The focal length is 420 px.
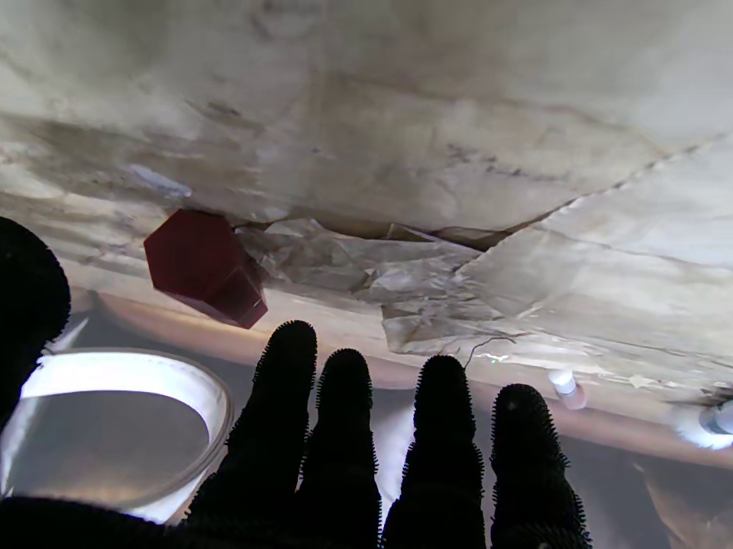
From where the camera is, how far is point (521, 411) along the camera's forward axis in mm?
114

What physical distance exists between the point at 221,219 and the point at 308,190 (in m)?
0.034

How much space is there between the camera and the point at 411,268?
0.098 metres

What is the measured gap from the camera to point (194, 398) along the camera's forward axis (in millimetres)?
425

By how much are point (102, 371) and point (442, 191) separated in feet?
1.593

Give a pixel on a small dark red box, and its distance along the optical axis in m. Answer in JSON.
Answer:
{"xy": [205, 268], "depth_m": 0.095}

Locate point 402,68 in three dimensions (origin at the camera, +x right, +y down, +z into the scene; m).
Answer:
(0.004, -0.022, 0.046)

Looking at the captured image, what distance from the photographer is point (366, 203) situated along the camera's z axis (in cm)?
7.5

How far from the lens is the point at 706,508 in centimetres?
41.2

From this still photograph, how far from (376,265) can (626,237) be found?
2.02 inches

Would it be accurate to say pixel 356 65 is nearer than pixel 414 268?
Yes

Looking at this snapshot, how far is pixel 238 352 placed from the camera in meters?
0.451

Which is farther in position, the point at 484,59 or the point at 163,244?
the point at 163,244

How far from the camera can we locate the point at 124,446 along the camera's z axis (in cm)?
40.1

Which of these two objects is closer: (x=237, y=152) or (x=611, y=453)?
(x=237, y=152)

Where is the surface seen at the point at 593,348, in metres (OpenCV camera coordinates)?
(0.070, 0.023, 0.135)

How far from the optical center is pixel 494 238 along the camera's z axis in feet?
0.253

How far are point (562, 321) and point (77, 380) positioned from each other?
0.489 meters
